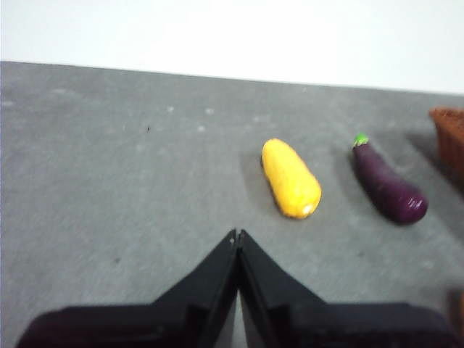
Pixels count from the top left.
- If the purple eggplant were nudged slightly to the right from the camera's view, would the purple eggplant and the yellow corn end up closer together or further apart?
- Further apart.
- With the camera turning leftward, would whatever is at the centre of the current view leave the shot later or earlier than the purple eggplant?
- Later.
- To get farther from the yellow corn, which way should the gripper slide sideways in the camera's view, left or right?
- Left.
